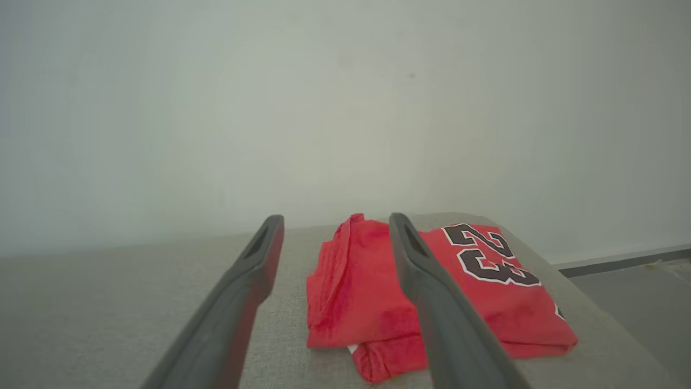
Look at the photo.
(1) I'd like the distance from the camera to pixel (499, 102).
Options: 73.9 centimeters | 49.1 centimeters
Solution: 49.1 centimeters
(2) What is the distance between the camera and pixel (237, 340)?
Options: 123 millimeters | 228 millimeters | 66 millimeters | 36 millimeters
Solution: 66 millimeters
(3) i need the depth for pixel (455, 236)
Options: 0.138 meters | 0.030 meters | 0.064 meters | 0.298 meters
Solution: 0.298 meters
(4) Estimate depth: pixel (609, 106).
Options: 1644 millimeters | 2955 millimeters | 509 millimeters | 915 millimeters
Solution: 509 millimeters
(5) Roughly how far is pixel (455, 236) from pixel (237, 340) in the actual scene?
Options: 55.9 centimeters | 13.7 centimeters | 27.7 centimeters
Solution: 27.7 centimeters
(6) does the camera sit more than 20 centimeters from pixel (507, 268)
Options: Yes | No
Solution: Yes
